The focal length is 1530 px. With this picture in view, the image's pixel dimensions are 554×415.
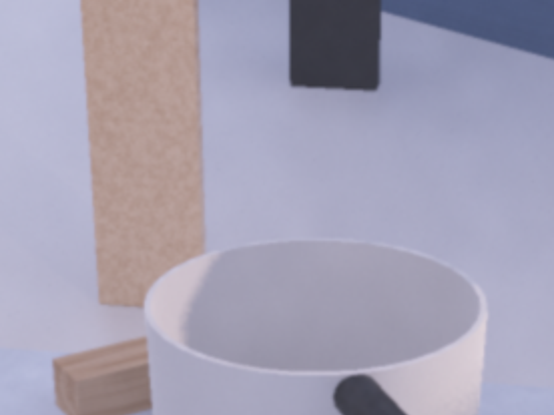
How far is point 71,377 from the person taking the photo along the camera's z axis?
834 millimetres

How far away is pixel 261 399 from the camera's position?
2.272ft

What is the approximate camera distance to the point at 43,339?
254.1 cm

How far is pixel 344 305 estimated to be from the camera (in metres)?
0.85

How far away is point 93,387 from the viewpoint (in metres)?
0.83
